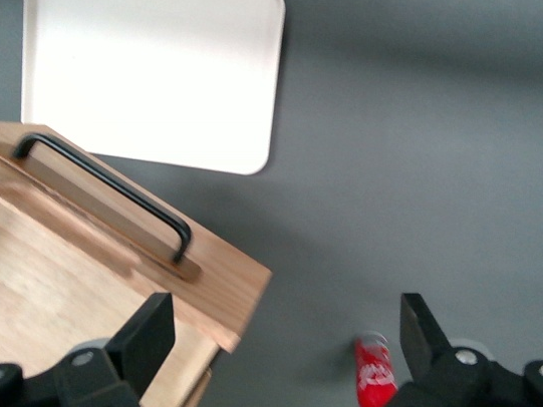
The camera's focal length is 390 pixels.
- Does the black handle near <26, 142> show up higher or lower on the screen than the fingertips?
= higher
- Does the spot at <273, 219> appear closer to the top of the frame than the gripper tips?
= yes
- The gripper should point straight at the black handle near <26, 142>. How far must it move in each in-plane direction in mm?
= left: 222, then up: 53
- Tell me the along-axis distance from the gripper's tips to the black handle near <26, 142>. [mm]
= 168
